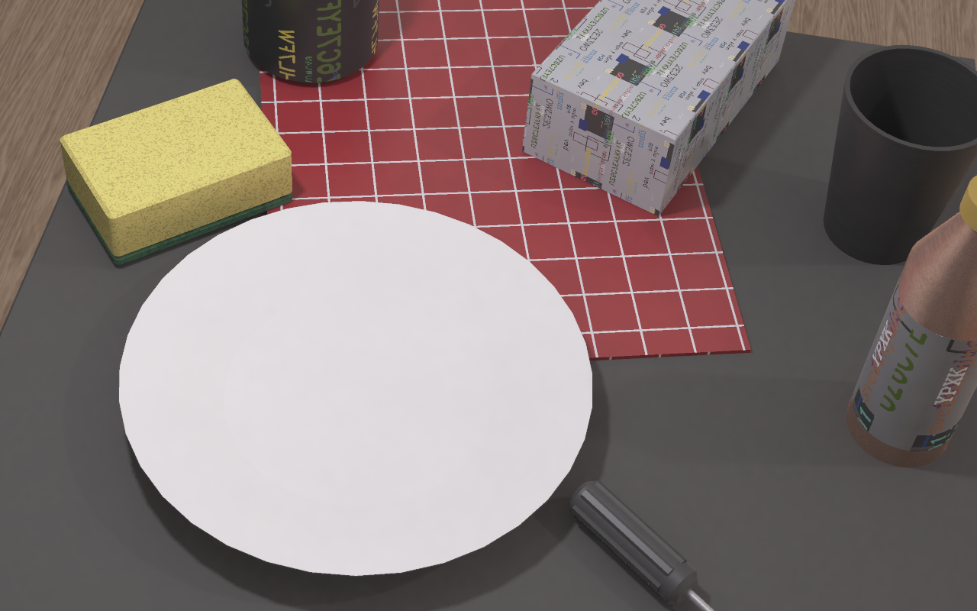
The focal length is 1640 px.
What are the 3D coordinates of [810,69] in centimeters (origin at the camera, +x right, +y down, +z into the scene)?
(21.1, -15.5, 107.6)

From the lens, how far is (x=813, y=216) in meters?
0.989

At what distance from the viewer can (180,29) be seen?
1.055m

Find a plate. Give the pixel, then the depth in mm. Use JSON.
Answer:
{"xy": [356, 388], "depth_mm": 870}

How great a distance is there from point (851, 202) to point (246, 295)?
347 millimetres

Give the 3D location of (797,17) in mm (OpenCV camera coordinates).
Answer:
(394, -367, 2089)

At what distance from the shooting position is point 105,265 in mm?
921

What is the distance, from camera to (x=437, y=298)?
911mm

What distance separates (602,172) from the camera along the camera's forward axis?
975 millimetres

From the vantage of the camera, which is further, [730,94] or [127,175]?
[730,94]

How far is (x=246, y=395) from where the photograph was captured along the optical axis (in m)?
0.861

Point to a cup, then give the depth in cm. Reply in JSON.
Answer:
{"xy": [891, 172], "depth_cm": 89.9}

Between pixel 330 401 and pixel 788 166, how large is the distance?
1.110 ft

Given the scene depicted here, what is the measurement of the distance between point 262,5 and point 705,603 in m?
0.447

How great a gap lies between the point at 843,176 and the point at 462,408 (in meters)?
0.259

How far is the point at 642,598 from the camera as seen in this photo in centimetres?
80.8

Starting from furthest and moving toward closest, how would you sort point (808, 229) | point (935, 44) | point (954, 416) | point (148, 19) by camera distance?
point (935, 44)
point (148, 19)
point (808, 229)
point (954, 416)

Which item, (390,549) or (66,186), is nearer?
(390,549)

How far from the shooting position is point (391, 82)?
3.390 feet
